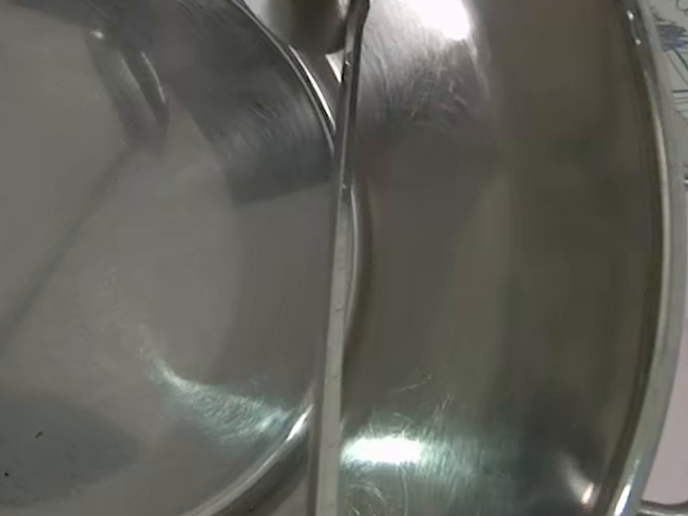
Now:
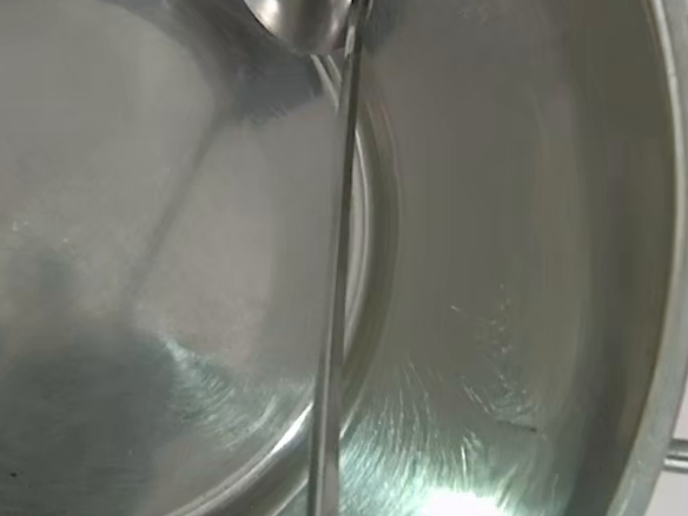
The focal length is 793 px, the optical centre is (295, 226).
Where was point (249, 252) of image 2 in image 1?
[246, 297]
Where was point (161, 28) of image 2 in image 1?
[199, 93]
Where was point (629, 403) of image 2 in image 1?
[608, 463]
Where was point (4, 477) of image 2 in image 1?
out of view
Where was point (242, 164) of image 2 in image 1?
[251, 216]
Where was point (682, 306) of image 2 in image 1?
[657, 390]
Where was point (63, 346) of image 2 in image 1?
[67, 357]
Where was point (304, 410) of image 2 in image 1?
[275, 450]
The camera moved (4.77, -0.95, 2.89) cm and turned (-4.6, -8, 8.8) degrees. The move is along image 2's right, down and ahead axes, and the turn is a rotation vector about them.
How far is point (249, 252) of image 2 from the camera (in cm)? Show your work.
Same point in image 1: (246, 297)
Lens distortion: small
With the camera's turn undone = (246, 297) rotated by (4.6, 8, -8.8) degrees = (363, 232)
Parallax in x = 363 − 249 = 114 px
Pixels from centre = 363 − 295 = 68 px
Depth = (focal length × move right − pixels from centre × move ahead) ÷ parallax = (793 × 4.77 − 68 × 2.89) ÷ 114 = (3782.61 − 196.52) ÷ 114 = 3586.09 ÷ 114 = 31.5 cm
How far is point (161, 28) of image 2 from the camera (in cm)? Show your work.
Same point in image 1: (199, 93)
Lens distortion: small, but non-square pixels can throw off triangulation
Estimated depth ≈ 31.1 cm
